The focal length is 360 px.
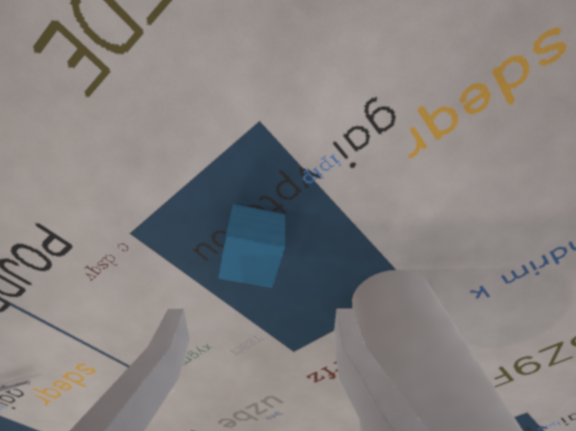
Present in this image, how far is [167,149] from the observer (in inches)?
6.73

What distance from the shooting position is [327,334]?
0.811ft

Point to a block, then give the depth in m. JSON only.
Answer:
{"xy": [253, 247], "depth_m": 0.168}

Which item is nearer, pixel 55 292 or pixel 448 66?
pixel 448 66

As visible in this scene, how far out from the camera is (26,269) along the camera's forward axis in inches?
8.36

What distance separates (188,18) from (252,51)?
27mm

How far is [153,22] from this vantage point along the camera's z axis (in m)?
0.142

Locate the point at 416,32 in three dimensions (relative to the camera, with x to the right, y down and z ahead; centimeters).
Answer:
(5.1, -7.3, 14.4)

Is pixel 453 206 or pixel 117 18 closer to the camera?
pixel 117 18

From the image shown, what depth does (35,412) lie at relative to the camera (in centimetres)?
30.0

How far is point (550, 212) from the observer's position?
0.629 ft

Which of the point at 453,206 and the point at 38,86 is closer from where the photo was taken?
the point at 38,86

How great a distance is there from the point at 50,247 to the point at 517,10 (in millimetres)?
251

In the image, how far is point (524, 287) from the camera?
0.223 meters

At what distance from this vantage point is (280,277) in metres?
0.217

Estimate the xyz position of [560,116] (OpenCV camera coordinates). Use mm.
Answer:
(123, -45, 163)

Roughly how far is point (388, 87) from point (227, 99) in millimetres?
70
